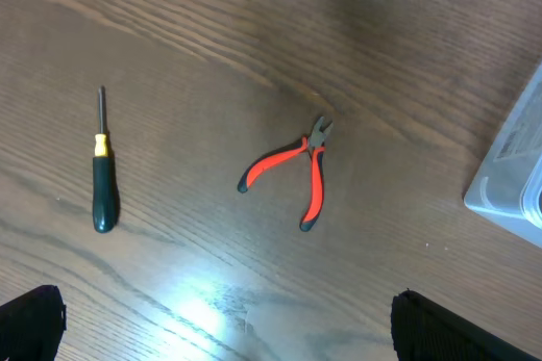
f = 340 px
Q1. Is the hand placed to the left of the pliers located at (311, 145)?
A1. Yes

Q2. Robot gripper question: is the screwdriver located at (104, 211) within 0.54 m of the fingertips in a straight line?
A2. Yes

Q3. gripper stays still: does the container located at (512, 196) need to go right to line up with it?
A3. No

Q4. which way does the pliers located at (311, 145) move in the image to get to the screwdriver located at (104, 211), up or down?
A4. Down

